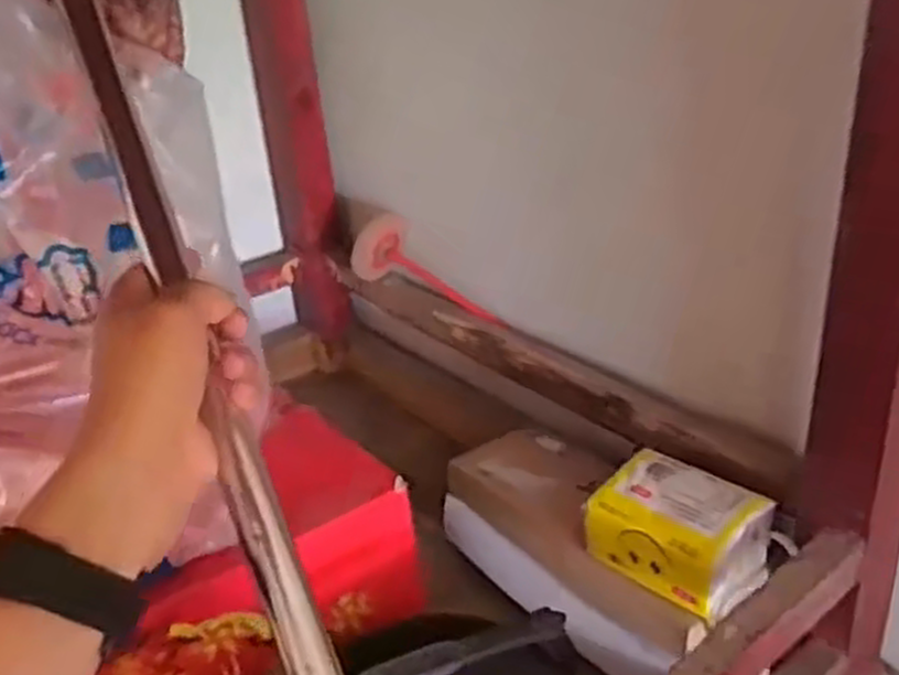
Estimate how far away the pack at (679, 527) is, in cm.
70.3
